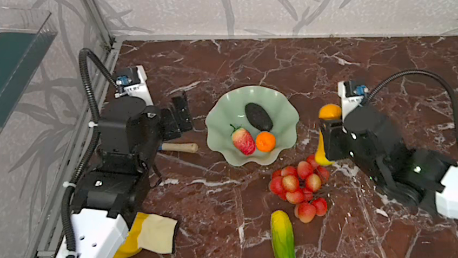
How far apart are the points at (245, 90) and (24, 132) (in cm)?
51.2
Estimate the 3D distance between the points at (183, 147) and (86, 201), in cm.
44.7
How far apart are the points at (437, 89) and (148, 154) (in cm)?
82.7
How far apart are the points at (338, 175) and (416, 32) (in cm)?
58.6
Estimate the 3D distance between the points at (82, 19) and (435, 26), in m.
1.067
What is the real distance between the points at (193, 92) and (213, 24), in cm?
24.4
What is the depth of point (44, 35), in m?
0.755
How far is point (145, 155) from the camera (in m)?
0.604
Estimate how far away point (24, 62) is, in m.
0.687
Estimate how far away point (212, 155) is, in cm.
98.1
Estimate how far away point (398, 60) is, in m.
1.189
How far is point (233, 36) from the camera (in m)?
1.274
